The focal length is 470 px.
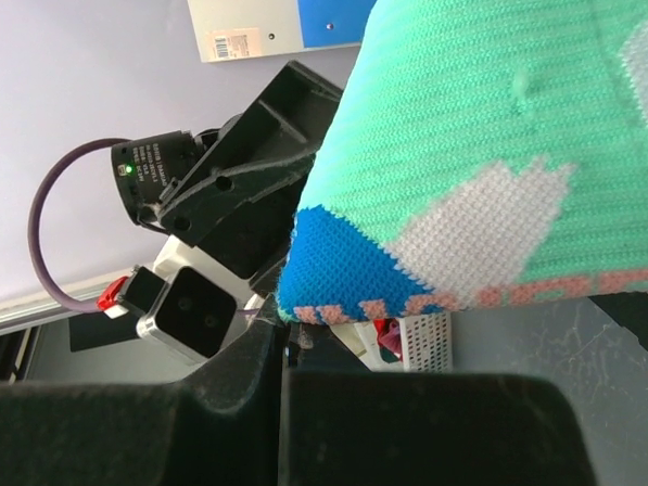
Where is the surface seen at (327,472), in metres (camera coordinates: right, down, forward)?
(0.000, 0.014, 0.029)

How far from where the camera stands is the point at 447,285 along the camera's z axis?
0.103 metres

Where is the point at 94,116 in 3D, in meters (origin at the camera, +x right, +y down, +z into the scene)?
(-0.344, -0.190, 0.698)

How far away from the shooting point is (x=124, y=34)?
65.0 cm

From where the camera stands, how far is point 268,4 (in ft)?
2.087

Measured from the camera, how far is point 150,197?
0.981 feet

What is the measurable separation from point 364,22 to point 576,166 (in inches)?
23.43

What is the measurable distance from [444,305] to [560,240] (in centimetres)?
2.8

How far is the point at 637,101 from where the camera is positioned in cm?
10.0

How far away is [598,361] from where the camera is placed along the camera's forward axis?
1.507 feet

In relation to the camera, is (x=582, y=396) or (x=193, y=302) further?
(x=582, y=396)

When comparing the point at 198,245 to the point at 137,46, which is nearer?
the point at 198,245

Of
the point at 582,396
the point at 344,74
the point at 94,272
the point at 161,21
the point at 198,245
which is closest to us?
the point at 198,245

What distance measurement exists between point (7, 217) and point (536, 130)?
2.808 ft

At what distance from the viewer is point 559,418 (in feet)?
0.106

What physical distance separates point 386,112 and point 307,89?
0.116 m

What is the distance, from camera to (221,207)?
0.220 meters

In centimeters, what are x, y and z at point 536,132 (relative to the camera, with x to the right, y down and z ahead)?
(4.6, -2.4, 10.3)

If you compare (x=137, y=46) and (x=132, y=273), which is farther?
(x=137, y=46)

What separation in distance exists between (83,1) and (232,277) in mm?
560

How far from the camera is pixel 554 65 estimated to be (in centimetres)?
10.6

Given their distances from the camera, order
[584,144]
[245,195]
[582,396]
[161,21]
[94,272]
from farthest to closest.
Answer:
[94,272] > [161,21] > [582,396] > [245,195] > [584,144]

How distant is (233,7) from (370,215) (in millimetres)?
632
